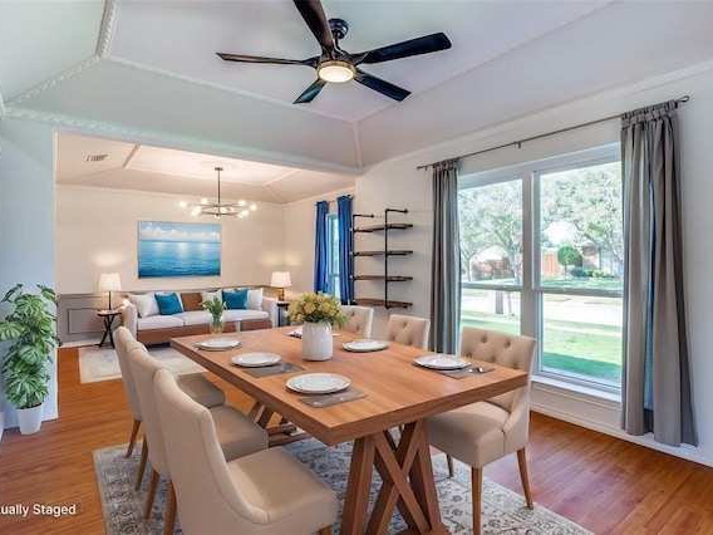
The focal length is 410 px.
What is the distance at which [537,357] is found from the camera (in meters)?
3.81

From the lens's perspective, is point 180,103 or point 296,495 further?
point 180,103

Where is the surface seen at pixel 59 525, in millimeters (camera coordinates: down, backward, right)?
(1301, -2082, -1497)

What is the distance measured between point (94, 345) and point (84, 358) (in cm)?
90

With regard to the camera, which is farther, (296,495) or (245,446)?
(245,446)

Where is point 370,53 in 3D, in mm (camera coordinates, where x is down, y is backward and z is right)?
(-1195, -2278, 81)

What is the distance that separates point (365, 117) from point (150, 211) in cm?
467

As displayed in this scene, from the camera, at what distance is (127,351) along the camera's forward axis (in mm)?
2116

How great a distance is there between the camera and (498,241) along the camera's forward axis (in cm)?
415

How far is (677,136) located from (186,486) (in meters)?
3.51

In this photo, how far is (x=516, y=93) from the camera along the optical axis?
11.3 feet

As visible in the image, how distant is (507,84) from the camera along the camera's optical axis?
11.1 ft

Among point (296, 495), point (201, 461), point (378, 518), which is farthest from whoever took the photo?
point (378, 518)

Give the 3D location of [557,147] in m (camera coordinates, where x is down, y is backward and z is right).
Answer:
(-1.03, -3.47, 1.73)

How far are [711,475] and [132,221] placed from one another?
7827mm

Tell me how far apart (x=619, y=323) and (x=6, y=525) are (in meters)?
4.13

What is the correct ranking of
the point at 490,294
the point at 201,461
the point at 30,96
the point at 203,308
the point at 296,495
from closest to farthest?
the point at 201,461 < the point at 296,495 < the point at 30,96 < the point at 490,294 < the point at 203,308

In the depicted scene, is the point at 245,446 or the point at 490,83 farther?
the point at 490,83

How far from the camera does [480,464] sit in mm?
1944

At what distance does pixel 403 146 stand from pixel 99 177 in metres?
4.76

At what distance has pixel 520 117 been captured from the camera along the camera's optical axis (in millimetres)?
3692

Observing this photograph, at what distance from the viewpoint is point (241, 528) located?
1.31 metres

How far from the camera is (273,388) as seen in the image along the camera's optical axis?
1.78 metres
